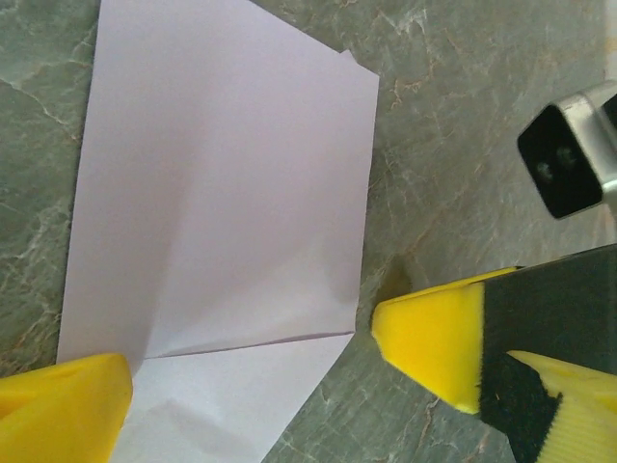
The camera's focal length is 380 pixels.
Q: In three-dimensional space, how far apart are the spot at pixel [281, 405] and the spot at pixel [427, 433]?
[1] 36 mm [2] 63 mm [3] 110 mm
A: 3
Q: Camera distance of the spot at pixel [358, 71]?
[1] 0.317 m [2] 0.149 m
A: 2
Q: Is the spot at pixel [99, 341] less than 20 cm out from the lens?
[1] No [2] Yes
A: 2
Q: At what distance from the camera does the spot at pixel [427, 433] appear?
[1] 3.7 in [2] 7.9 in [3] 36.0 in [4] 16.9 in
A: 2
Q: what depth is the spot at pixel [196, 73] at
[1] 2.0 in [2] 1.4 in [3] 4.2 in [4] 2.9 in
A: 3
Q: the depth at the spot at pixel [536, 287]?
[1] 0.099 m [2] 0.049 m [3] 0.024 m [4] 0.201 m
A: 1
